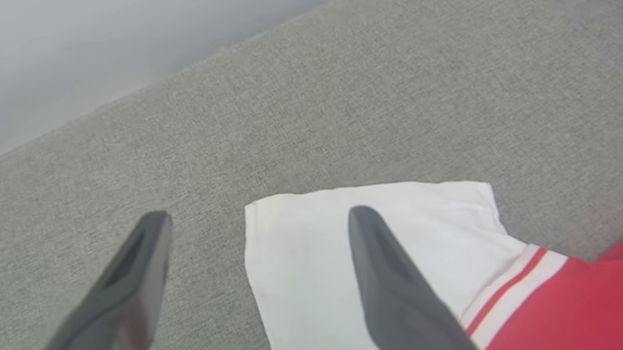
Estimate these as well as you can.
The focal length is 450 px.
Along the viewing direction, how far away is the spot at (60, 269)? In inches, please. Roughly 9.6 in
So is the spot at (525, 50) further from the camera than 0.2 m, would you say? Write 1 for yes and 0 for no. 1
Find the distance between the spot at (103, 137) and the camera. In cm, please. Roughly 28.9 cm
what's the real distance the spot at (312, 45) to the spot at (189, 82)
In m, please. Roughly 0.090 m
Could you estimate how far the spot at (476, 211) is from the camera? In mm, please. Roughly 252 mm
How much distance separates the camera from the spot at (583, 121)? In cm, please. Roughly 28.0 cm
